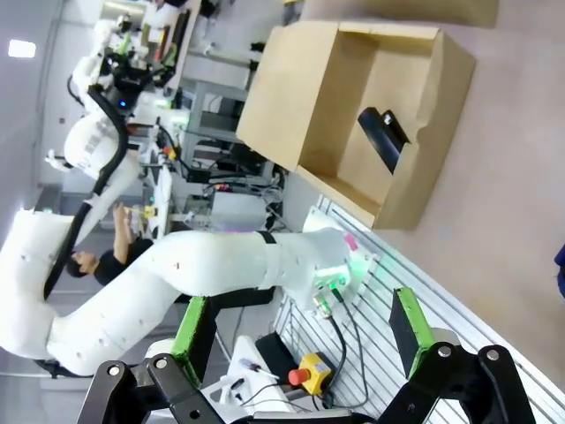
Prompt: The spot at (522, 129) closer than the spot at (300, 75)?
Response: Yes.

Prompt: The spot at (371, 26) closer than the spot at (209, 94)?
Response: Yes.

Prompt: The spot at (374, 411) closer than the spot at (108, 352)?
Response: No.

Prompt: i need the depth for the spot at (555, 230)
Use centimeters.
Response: 24.3 cm.

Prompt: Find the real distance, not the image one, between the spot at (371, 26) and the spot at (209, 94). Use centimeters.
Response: 173.4 cm.

